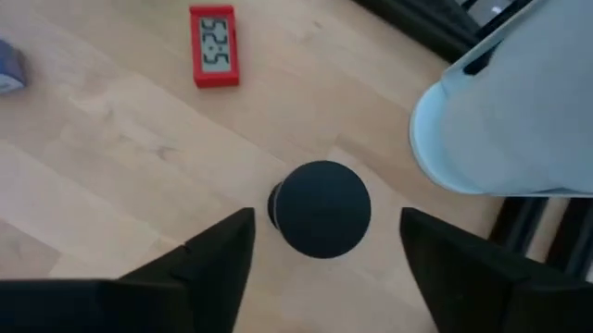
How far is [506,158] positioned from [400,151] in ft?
0.28

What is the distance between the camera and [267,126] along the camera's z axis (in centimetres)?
24.0

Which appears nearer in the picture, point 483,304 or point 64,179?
point 483,304

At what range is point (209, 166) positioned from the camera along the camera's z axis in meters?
0.23

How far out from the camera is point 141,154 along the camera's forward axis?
0.741ft

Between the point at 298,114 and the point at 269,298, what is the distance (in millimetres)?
144

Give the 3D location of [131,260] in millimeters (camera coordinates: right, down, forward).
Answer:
(-120, 67, 215)

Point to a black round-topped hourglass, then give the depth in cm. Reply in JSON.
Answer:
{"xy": [319, 208], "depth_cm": 13.2}

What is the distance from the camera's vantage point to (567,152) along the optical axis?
0.456ft

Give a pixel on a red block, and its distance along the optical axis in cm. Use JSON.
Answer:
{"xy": [213, 46], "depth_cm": 23.1}

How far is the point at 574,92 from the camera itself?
0.413 ft

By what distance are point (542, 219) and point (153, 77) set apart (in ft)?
1.11

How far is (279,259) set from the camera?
0.23 meters

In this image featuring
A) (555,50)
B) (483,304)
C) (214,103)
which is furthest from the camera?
(214,103)

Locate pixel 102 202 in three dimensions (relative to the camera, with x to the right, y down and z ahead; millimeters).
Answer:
(-143, 25, 218)

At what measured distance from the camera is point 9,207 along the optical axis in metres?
0.21

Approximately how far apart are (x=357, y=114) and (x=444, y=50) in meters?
0.10

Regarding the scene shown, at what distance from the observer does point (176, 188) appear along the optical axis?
0.739ft

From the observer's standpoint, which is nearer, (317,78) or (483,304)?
(483,304)
